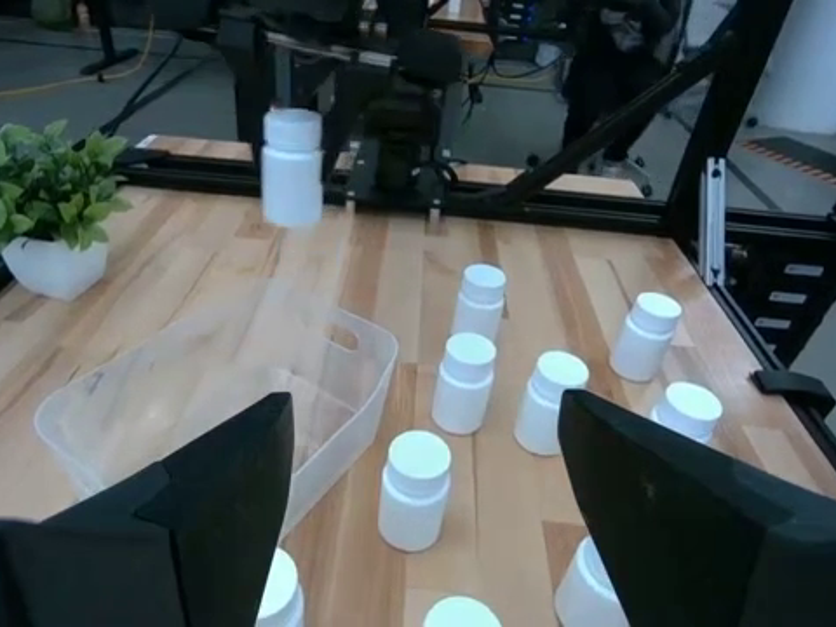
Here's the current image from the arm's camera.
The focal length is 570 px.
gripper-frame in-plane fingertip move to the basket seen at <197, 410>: 15 centimetres to the left, 16 centimetres down
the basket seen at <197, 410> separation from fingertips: 36 centimetres
